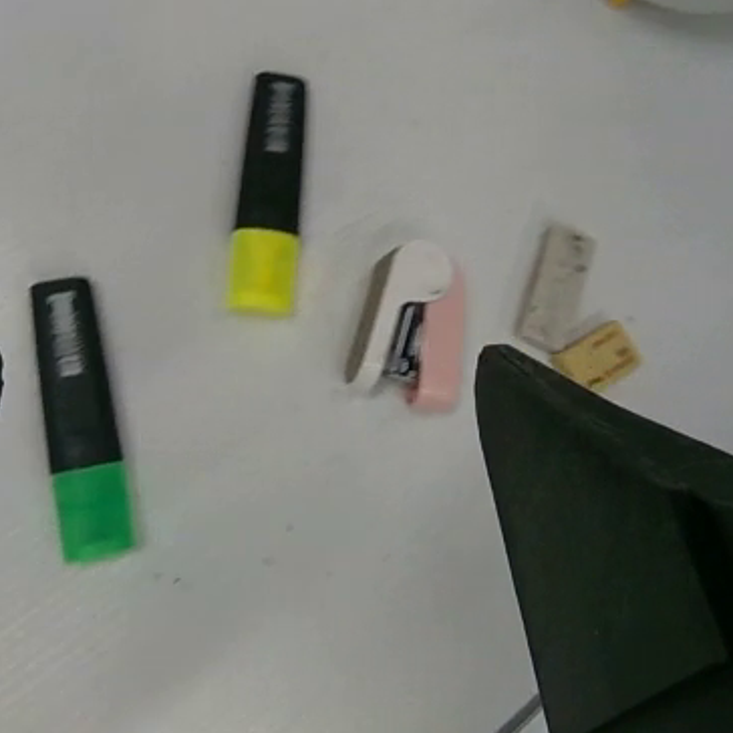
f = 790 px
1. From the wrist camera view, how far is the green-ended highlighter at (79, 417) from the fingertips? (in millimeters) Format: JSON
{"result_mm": 159}
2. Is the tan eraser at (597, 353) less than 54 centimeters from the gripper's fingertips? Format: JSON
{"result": true}
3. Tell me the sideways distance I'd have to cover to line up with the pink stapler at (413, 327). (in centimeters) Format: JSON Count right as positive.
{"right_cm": 6.5}
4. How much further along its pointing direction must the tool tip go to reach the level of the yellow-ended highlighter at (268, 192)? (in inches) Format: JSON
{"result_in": 5.8}
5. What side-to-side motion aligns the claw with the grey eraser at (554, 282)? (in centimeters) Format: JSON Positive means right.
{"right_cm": 13.1}
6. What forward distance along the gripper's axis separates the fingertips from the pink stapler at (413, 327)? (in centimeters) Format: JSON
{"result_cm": 9.8}
